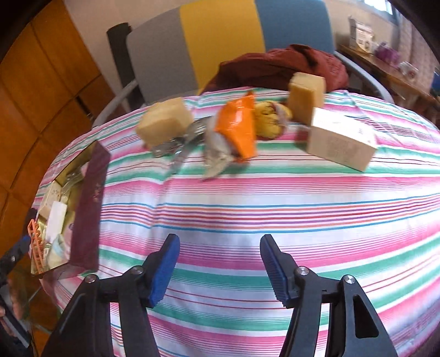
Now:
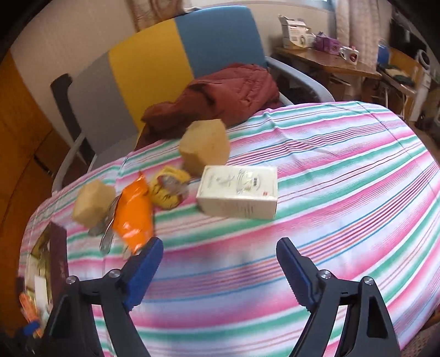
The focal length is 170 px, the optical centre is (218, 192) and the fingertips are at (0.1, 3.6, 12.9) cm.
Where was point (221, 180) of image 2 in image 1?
[332, 120]
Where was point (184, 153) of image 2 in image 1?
[297, 89]
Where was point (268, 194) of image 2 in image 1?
[371, 143]
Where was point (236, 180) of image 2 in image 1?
[344, 124]
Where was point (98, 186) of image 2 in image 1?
[178, 103]
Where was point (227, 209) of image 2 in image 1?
[332, 149]
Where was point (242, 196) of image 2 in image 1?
[352, 137]
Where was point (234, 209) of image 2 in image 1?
[337, 151]
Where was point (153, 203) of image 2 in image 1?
[256, 125]
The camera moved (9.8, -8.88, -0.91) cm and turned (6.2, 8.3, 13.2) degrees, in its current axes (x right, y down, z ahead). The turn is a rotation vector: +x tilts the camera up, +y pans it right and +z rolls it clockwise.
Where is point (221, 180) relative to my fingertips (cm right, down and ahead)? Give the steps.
Same point in image 1: (332, 120)
Lens distortion: too large to triangulate
Depth ≈ 21.1 cm
Right of the camera = (x - centre x) · depth / focal length = (221 - 218) · 21.1 / 170 = 0.4 cm
Down from the camera = (y - centre y) · depth / focal length = (180 - 192) · 21.1 / 170 = -1.5 cm
From the fingertips = (right, down, depth) - fingertips = (0.4, -1.5, 21.1) - (0.1, 3.6, 12.9) = (0.3, -5.1, 8.2) cm
Between the fingers? no
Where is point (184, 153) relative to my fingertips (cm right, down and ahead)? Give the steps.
Same point in image 1: (297, 89)
Lens distortion: too large to triangulate
Depth ≈ 22.6 cm
Right of the camera ≈ -4.7 cm
Down from the camera ≈ -5.4 cm
From the fingertips = (right, down, depth) - fingertips = (-4.7, -5.4, 22.6) - (0.1, 3.6, 12.9) = (-4.8, -9.0, 9.7) cm
Between the fingers? no
